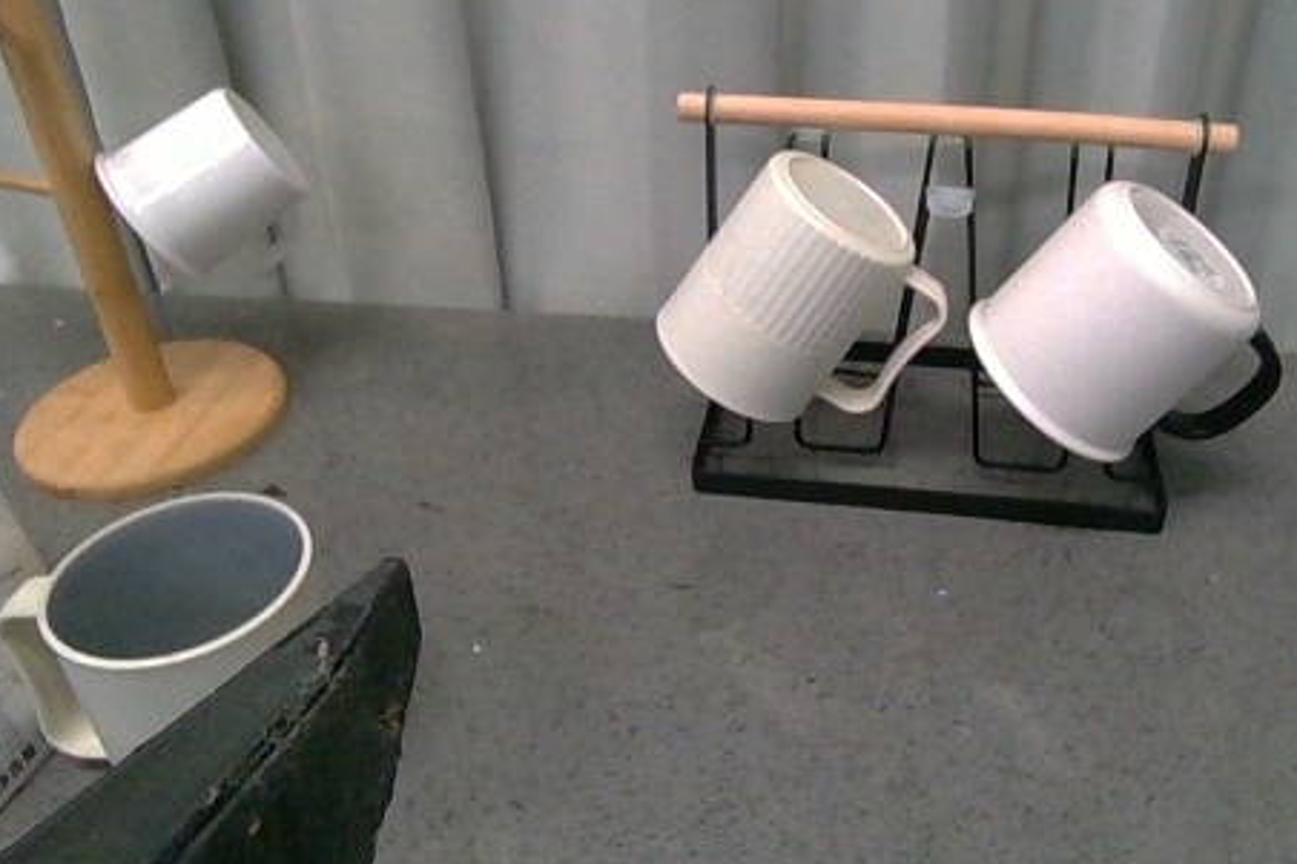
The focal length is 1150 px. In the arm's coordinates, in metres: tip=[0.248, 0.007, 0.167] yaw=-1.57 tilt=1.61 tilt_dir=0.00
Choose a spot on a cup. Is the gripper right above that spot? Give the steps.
Cup: at (810, 259)
Going straight down, the gripper lands: below the picture
Offset right in the picture ≈ 0.003 m
Offset up in the picture ≈ 0.351 m
Picture right, in the arm's axes = (cos(yaw), sin(yaw)) = (cos(-1.57), sin(-1.57)) = (0.001, -1.000)
Picture up, in the arm's axes = (-sin(yaw), cos(yaw)) = (1.000, 0.001)
Move = offset right × picture right + offset up × picture up = 0.003 × (0.001, -1.000) + 0.351 × (1.000, 0.001) = (0.351, -0.003) m
New position = tip + move = (0.248, 0.007) + (0.351, -0.003) = (0.599, 0.004) m
Distance to move = √(0.351² + (-0.003)²) = 0.351 m
Lined up (within 0.02 m)? 0.351 ≥ 0.02, so no
